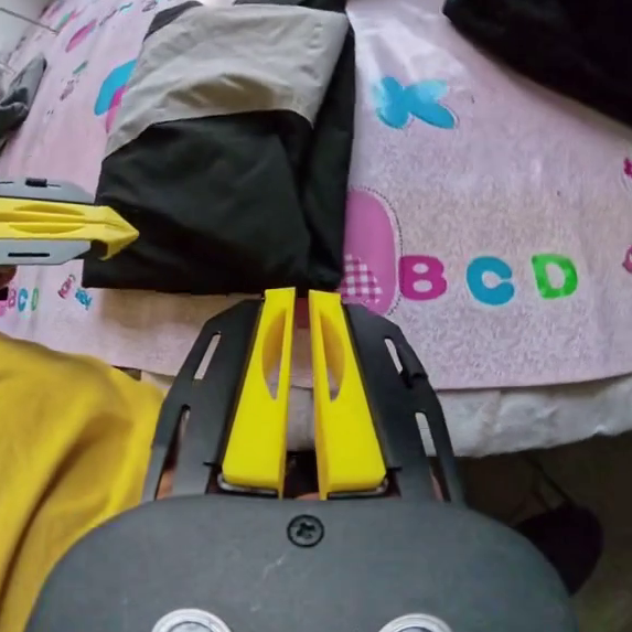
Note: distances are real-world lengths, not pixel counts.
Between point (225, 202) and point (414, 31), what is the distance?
28.4 centimetres

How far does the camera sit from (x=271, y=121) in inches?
8.25

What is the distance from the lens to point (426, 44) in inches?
9.15

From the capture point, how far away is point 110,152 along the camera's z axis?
25.9cm

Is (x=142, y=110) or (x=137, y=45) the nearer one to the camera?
(x=142, y=110)

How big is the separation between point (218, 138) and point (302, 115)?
7.0cm

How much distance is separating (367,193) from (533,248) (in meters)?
0.139

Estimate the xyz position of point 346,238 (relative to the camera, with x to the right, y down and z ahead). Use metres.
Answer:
(0.024, -0.058, 0.227)

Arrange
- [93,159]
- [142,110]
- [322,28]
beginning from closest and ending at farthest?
[322,28] → [142,110] → [93,159]

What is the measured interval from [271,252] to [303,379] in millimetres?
96

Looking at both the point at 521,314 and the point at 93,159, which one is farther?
the point at 93,159

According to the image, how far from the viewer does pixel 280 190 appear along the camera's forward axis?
208mm

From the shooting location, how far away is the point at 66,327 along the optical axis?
0.317 m

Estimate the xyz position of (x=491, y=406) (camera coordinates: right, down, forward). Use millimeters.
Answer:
(132, 69, 208)

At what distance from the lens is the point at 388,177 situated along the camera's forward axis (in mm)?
227

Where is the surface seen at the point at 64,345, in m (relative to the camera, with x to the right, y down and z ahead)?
(-0.321, 0.044, 0.315)

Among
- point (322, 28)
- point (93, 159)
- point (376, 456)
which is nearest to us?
point (376, 456)

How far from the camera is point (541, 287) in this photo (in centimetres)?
19.8

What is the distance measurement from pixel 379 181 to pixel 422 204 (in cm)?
3.9

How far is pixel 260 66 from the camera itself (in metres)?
0.203

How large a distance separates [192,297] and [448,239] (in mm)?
221

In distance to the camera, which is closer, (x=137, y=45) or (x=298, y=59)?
(x=298, y=59)

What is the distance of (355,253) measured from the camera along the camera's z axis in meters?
0.225
